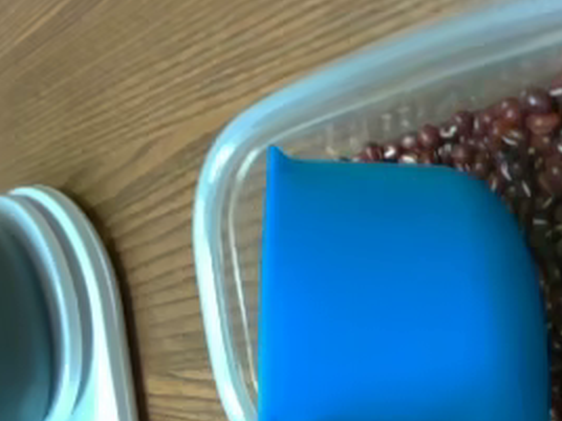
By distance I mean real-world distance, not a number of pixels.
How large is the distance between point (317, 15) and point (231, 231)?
0.105 meters

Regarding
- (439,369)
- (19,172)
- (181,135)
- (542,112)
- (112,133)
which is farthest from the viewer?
(19,172)

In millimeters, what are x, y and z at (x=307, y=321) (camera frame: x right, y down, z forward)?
(4, 18, 106)

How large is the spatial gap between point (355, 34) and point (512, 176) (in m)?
0.106

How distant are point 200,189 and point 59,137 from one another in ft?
0.762

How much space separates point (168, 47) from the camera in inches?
13.26

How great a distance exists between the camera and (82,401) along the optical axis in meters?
0.371

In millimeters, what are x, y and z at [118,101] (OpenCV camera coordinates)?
(-87, -58, 370)

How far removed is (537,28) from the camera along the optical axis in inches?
5.59

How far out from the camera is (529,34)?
144 millimetres

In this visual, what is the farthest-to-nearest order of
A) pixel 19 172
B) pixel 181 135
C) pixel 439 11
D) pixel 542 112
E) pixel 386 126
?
pixel 19 172
pixel 181 135
pixel 439 11
pixel 386 126
pixel 542 112

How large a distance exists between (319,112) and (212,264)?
61mm

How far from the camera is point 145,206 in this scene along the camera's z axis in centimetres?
35.7

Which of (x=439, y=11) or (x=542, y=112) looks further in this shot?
(x=439, y=11)

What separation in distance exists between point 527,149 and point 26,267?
265 mm

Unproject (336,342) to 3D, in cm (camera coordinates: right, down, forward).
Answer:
(0.9, 2.1, 10.5)

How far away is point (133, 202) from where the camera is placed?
36.6 cm

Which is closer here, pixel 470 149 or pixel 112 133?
pixel 470 149

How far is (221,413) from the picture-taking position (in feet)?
1.068

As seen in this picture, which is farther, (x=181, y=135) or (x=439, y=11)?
(x=181, y=135)

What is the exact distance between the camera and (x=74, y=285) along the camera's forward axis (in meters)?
0.355

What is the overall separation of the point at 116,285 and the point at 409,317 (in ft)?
0.934

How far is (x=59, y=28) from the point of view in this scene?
0.406m
